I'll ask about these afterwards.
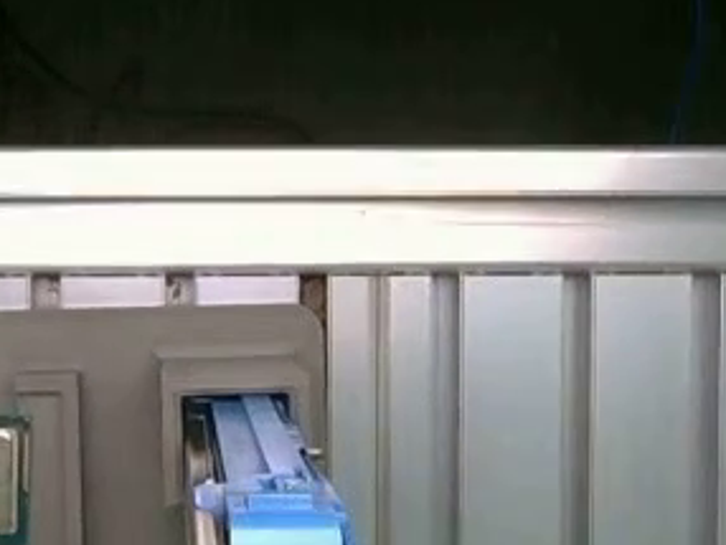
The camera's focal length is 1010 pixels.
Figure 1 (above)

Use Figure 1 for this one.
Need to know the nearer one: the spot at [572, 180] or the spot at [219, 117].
The spot at [572, 180].

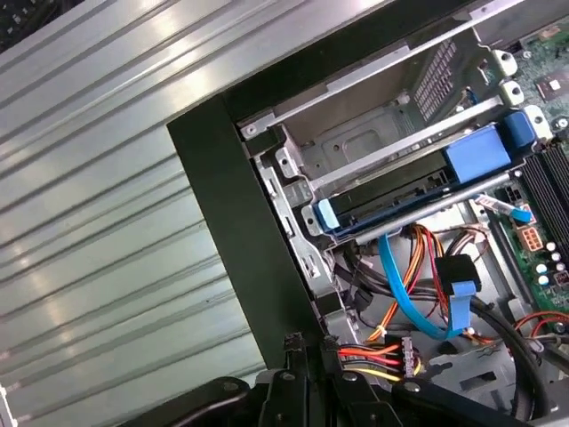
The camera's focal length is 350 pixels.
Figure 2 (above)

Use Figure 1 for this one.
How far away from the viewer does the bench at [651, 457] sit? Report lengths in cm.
Estimated at 32.2 centimetres.

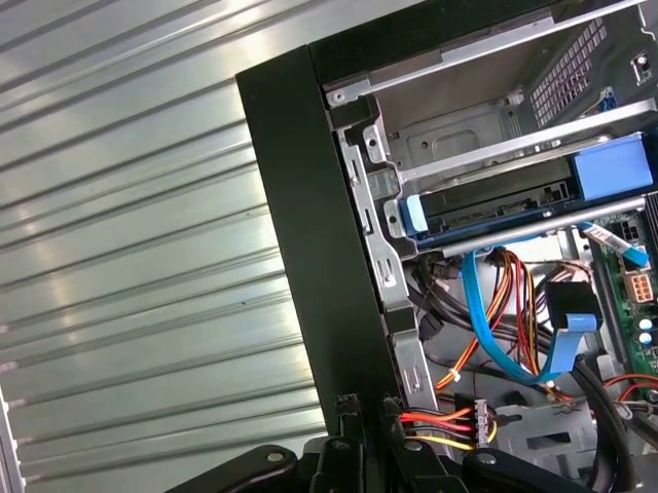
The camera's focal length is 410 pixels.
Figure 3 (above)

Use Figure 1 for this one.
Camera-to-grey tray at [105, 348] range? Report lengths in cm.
About 28.4 centimetres from the camera.

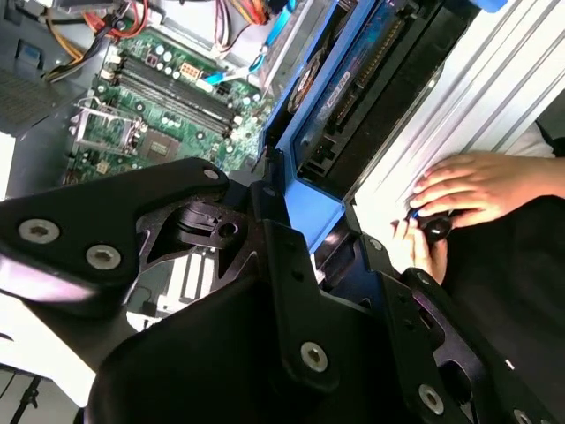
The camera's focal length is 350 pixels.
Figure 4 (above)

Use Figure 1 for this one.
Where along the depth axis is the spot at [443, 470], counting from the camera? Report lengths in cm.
31.1 centimetres or so.

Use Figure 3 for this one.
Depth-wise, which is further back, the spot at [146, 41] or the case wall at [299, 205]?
The spot at [146, 41], by depth.

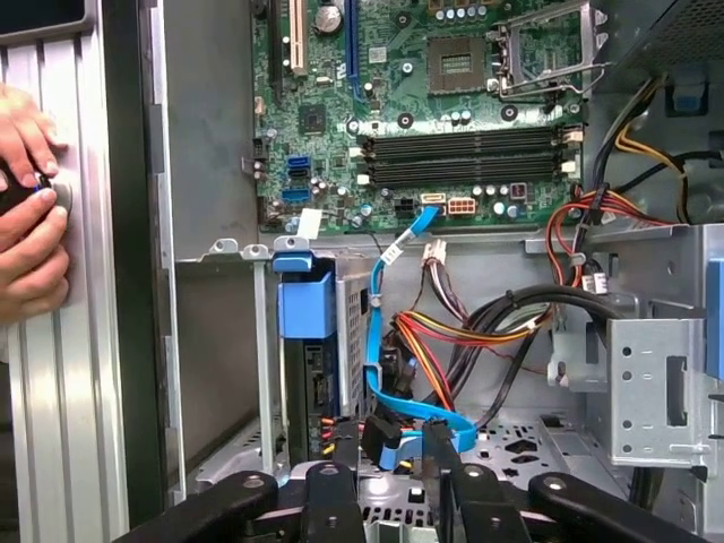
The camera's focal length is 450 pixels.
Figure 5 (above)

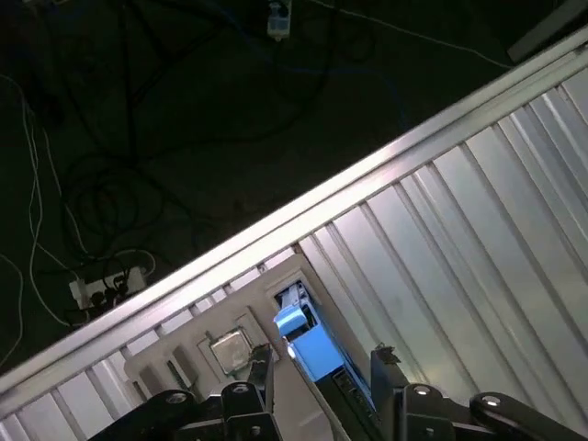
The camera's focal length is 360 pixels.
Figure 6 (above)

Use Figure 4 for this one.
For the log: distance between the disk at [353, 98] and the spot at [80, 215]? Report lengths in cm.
It's about 9.7 centimetres.

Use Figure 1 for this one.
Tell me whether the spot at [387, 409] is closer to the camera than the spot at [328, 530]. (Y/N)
N

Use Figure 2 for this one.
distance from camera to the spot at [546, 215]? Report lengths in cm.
I'd estimate 29.6 centimetres.

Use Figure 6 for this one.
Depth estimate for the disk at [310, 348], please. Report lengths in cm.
Depth: 20.2 centimetres.

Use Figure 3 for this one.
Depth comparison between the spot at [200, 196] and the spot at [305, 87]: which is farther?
The spot at [200, 196] is the more distant one.

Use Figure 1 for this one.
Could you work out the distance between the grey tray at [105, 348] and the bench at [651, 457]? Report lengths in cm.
I get 16.7 centimetres.

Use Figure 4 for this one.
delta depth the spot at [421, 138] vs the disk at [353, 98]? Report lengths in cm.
Around 34.6 centimetres deeper.

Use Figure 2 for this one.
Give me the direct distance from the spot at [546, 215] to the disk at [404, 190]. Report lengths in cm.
approx 19.0 centimetres

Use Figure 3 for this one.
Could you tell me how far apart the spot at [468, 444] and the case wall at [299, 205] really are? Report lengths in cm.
My estimate is 12.4 centimetres.

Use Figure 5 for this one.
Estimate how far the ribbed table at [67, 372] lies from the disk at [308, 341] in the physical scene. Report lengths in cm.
It comes to 33.5 centimetres.

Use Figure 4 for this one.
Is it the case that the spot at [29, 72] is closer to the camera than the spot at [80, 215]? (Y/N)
N

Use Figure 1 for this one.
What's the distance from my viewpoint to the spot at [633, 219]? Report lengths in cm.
It's 31.7 centimetres away.

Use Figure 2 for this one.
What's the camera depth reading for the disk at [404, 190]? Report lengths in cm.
The camera is 19.1 centimetres from the disk at [404, 190].

